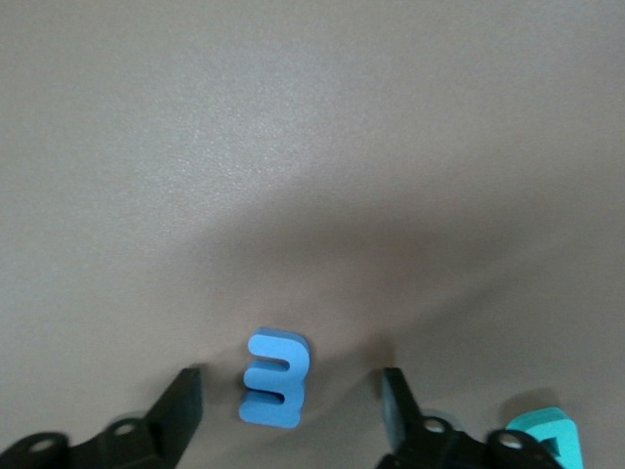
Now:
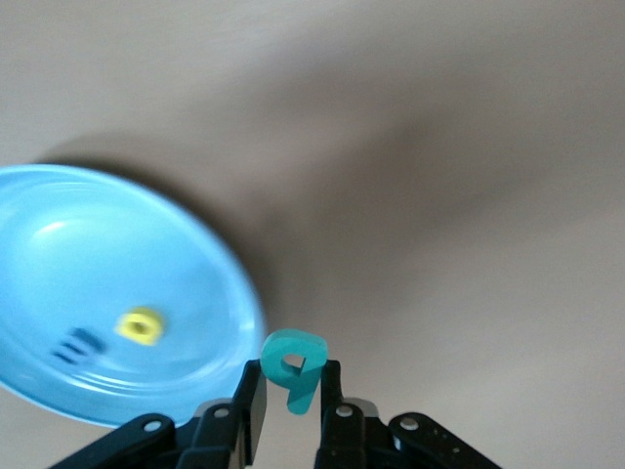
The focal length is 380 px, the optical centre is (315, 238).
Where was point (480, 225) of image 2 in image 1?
[89, 435]
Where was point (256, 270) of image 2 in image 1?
out of view
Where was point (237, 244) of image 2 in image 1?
out of view
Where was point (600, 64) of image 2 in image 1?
[163, 238]
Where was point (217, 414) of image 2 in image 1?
on the gripper
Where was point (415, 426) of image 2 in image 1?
on the gripper
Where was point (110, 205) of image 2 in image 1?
out of view
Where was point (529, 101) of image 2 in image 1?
[98, 279]
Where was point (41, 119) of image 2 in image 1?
out of view
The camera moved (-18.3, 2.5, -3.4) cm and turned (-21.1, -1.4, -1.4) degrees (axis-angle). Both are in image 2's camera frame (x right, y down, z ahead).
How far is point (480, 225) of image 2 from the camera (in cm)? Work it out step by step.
Match in image 1: (89, 435)
Lens distortion: small
With the camera's turn undone = (89, 435) rotated by (21.1, 1.4, 1.4) degrees = (121, 274)
Disparity in x = 121 − 480 = -359 px
Pixels from centre = 121 − 315 = -194 px
Depth = (focal length × move right − pixels from centre × move ahead) / disparity = (380 × (-18.3) − (-194) × (-3.4)) / (-359) = (-6954 − 659.6) / (-359) = -7613.6 / (-359) = 21.2 cm
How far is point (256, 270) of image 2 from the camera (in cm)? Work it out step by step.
Match in image 1: out of view, so can't triangulate
Estimated depth ≈ 23.1 cm
